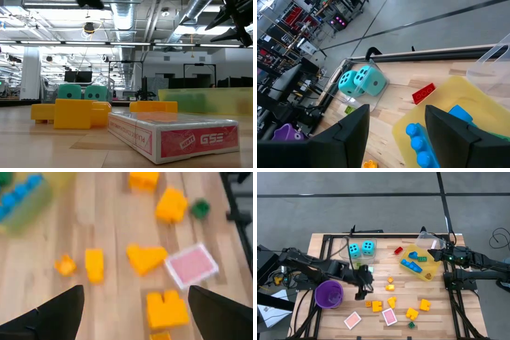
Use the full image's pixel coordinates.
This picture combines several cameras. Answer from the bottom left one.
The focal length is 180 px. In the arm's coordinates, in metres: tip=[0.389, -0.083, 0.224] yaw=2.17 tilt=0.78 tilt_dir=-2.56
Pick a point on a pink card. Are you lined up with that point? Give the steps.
Pink card: at (191, 265)
Spot straight below the gripper: (126, 328)
Error right in the image ≈ 0.127 m
Error up in the image ≈ 0.114 m
Image right, in the arm's axes = (cos(yaw), sin(yaw)) = (cos(2.17), sin(2.17)) = (-0.564, 0.826)
Image up, in the arm's axes = (-sin(yaw), cos(yaw)) = (-0.826, -0.564)
Move = error right × image right + error up × image up = 0.127 × (-0.564, 0.826) + 0.114 × (-0.826, -0.564) = (-0.166, 0.041) m
New position = tip + move = (0.389, -0.083) + (-0.166, 0.041) = (0.223, -0.042) m
Distance to move = √((-0.166)² + 0.041²) = 0.171 m
Lined up (within 0.02 m)? 0.171 ≥ 0.02, so no
